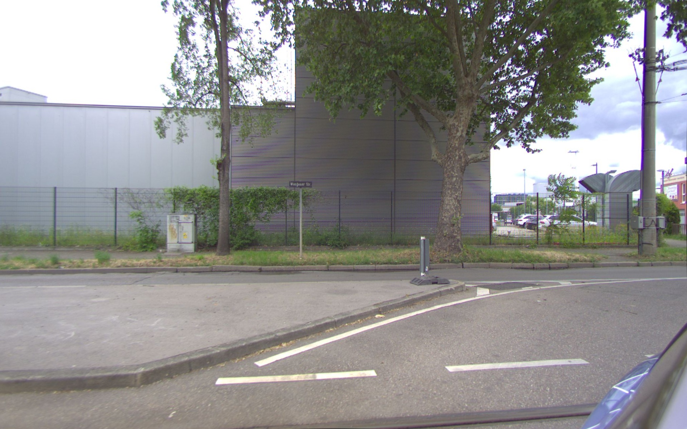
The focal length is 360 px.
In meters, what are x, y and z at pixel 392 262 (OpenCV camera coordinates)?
(1.86, 1.73, 12.27)

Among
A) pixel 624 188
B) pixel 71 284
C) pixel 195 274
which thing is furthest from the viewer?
pixel 624 188

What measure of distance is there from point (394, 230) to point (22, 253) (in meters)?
16.7

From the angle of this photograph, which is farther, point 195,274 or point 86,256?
point 86,256

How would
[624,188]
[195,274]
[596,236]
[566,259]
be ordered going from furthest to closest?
[624,188] → [596,236] → [566,259] → [195,274]

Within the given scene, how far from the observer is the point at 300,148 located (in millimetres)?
19379

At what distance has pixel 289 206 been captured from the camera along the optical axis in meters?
16.6

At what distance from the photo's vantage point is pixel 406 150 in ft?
65.3

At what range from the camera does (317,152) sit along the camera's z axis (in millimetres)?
19417

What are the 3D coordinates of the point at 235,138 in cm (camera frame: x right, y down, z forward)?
(-553, -371, 1901)

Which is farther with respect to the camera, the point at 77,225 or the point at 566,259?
the point at 77,225

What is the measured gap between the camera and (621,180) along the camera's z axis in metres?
21.5

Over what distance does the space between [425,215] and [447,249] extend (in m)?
7.26

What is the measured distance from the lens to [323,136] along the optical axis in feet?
64.0

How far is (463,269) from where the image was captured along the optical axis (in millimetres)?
11608

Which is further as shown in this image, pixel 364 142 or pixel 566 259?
pixel 364 142

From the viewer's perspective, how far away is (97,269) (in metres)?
11.2

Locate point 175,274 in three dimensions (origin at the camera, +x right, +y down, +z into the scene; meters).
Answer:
(-4.80, 1.81, 10.44)

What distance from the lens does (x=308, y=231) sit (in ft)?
63.6

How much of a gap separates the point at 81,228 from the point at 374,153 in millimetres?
16059

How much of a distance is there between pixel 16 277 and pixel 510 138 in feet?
57.1

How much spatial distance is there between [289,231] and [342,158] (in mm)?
5433

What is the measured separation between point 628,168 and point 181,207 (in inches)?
989
